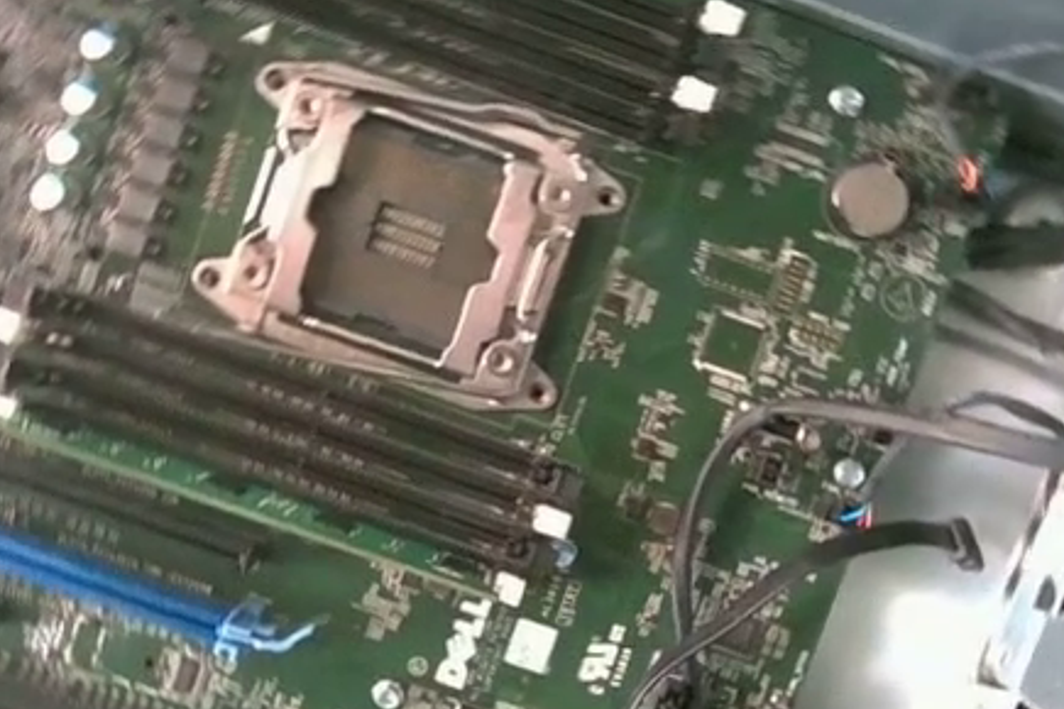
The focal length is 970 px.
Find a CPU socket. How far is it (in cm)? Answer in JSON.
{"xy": [412, 216], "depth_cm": 25.9}
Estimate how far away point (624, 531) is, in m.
0.27
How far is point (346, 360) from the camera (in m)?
0.26
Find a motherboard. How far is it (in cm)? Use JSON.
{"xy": [294, 301], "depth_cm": 25.4}
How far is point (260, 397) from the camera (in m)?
0.26
